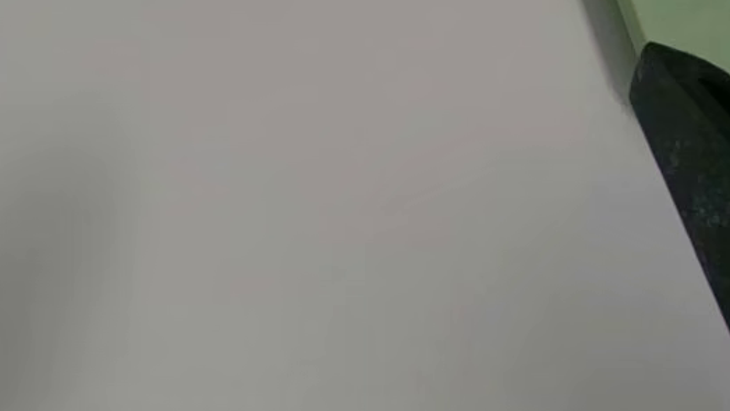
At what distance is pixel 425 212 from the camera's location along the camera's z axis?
28.5 centimetres

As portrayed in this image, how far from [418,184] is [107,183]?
0.10 m

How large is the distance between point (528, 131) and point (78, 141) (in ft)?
0.47

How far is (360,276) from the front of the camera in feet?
0.91

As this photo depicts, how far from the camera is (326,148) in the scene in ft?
0.93

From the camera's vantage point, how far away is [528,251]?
289 millimetres

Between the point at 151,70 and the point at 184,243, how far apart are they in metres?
0.06

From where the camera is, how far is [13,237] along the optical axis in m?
0.26

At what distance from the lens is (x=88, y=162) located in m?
0.27

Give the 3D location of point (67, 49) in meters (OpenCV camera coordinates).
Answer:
(-0.094, -0.049, 0.272)

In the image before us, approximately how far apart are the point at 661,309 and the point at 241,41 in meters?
0.15

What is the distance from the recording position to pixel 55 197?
26.1cm

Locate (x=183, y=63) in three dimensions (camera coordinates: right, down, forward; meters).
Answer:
(-0.058, -0.045, 0.279)

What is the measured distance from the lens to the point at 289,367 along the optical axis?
0.872 ft

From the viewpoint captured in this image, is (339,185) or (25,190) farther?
(339,185)

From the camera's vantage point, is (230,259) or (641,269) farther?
(641,269)

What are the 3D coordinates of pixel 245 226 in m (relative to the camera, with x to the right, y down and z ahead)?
(-0.036, 0.006, 0.272)

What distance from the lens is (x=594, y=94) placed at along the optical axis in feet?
1.00

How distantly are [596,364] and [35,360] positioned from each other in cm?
16.4

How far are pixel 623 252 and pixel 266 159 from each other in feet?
0.37

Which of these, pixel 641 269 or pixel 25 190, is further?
pixel 641 269
